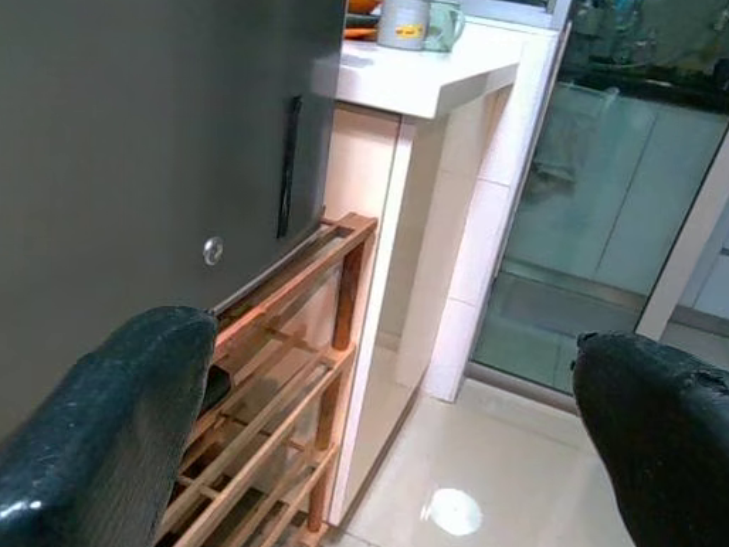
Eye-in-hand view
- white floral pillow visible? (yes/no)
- no
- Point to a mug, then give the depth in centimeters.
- 404,20, 92 centimetres
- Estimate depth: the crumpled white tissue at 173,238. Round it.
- can't see any crumpled white tissue
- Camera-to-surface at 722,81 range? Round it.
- 109 centimetres
